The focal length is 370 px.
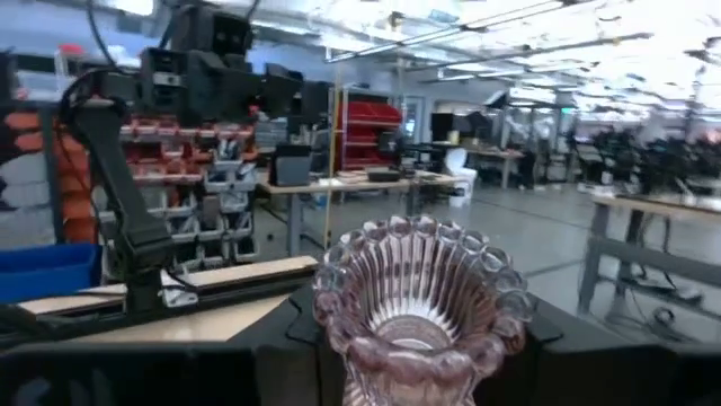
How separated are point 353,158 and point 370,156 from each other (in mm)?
262

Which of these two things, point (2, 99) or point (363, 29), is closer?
point (2, 99)

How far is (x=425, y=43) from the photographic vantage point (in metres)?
5.443

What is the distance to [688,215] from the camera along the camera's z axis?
6.283 feet

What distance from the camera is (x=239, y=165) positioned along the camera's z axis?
2.226 metres

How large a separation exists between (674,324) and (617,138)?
3631 mm

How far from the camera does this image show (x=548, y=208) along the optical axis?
5.091 meters

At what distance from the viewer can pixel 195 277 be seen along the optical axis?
768 millimetres

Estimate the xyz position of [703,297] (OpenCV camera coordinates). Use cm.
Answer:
(205.8, 55.3, 218.2)

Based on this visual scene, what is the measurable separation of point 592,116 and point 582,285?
3.771 m

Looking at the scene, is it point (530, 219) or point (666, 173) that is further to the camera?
point (530, 219)

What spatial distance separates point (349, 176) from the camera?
291.7cm

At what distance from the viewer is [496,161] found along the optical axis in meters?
5.687

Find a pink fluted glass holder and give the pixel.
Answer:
(423, 294)

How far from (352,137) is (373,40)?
4.852ft

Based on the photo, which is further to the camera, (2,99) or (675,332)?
(675,332)

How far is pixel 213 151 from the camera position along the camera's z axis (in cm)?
216.4

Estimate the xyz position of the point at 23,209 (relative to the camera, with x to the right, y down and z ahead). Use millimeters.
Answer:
(-2036, 23, 2174)
